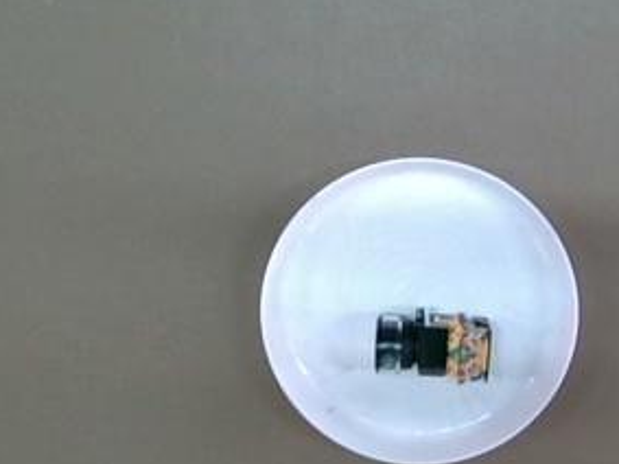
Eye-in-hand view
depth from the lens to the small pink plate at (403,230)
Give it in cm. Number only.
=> 49.6
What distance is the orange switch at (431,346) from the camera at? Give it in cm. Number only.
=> 47.7
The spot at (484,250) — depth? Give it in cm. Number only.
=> 49.1
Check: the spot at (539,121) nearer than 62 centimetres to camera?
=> Yes
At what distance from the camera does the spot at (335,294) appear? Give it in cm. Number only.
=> 50.9
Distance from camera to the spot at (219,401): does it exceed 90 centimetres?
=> No
